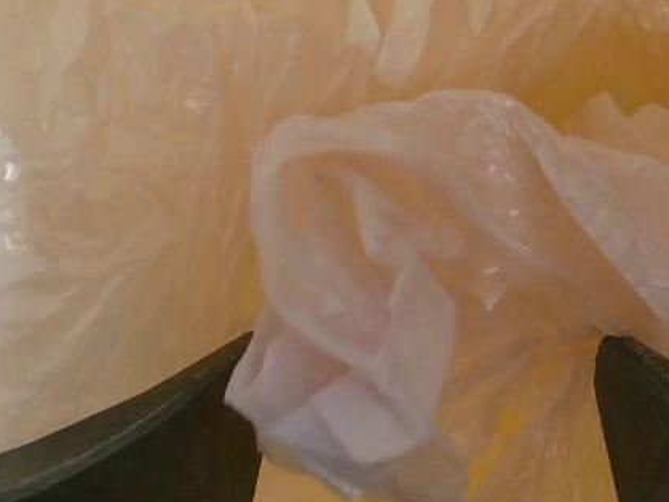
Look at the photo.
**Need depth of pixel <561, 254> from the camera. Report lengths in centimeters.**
13.3

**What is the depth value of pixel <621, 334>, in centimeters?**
13.4

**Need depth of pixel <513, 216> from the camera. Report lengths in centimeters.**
13.5

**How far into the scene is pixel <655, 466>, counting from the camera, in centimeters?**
10.2

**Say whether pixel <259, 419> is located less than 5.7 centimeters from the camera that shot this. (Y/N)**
N

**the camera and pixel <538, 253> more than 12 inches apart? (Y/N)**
N

